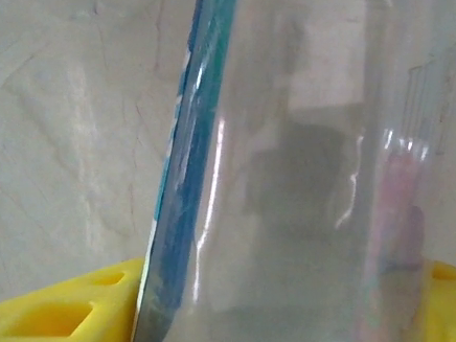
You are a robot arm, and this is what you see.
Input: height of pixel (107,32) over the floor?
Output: It's 0 millimetres up.
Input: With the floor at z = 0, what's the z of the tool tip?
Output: The drop is 31 millimetres.
